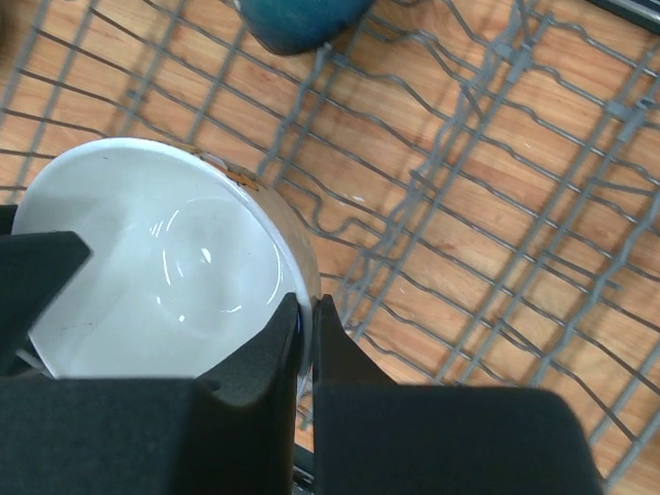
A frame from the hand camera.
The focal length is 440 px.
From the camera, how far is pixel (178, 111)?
14.6 in
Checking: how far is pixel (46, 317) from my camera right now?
6.6 in
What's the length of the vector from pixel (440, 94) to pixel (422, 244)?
4.4 in
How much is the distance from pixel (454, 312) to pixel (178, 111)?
10.9 in
